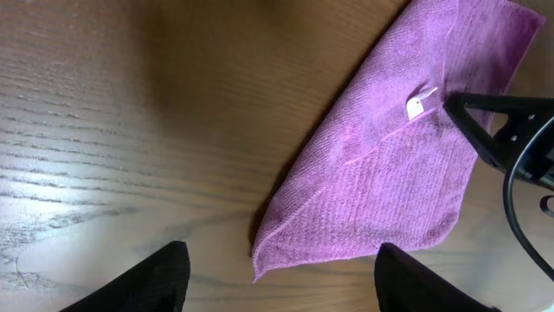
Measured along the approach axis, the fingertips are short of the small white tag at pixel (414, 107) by 7.8 inches.
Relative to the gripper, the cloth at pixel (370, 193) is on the right.
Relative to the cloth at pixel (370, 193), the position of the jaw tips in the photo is lower.
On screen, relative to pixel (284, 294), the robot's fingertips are higher.
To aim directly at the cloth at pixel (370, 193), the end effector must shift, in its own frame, down.
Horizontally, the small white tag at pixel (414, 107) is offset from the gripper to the right.
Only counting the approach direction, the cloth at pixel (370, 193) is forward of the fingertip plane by 6.6 inches.
